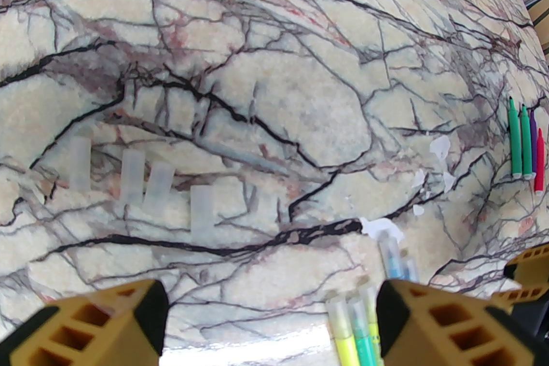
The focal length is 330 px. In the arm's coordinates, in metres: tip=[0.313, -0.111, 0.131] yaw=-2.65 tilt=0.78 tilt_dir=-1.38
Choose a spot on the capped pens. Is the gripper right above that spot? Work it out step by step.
Capped pens: pixel (359, 336)
Spot straight below the gripper: (204, 252)
Gap right in the picture ≈ 0.120 m
Gap up in the picture ≈ -0.078 m
Picture right, in the arm's axes = (cos(yaw), sin(yaw)) = (cos(-2.65), sin(-2.65)) = (-0.882, -0.472)
Picture up, in the arm's axes = (-sin(yaw), cos(yaw)) = (0.472, -0.882)
Move = gap right × picture right + gap up × picture up = 0.120 × (-0.882, -0.472) + (-0.078) × (0.472, -0.882) = (-0.143, 0.012) m
Target = tip + move = (0.313, -0.111) + (-0.143, 0.012) = (0.170, -0.099) m
Length of the move = √((-0.143)² + 0.012²) = 0.144 m
Lined up (within 0.02 m)? 0.144 ≥ 0.02, so no
